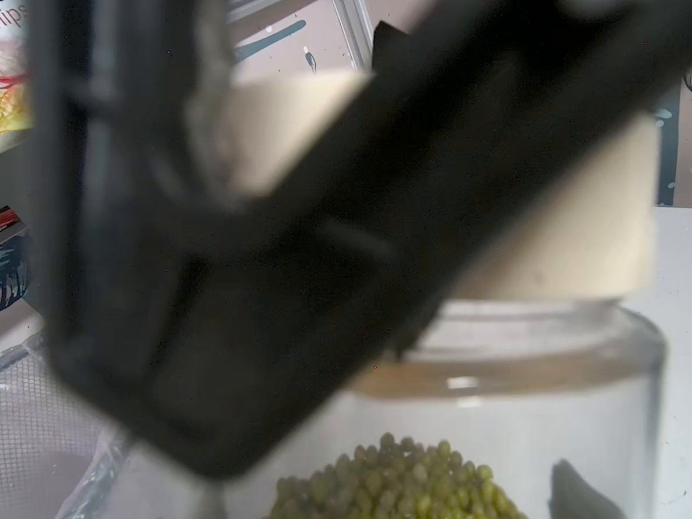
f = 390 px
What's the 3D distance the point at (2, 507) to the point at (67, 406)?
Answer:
Close to 7.7 cm.
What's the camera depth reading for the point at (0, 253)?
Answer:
It's about 49.0 cm away.
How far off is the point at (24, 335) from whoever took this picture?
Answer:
I'd estimate 51.3 cm.
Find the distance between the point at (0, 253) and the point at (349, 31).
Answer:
approx 63.9 cm
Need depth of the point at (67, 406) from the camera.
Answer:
Around 31.8 cm.
